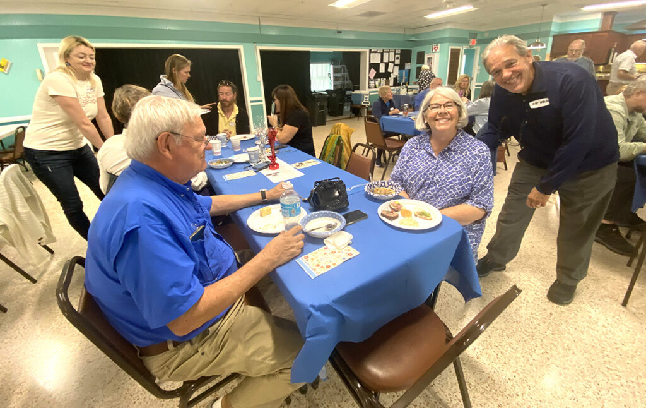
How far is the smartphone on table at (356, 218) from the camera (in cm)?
127.3
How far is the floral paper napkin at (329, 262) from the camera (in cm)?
101.3
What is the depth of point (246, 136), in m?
3.330
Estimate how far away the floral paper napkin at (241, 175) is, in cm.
202.1
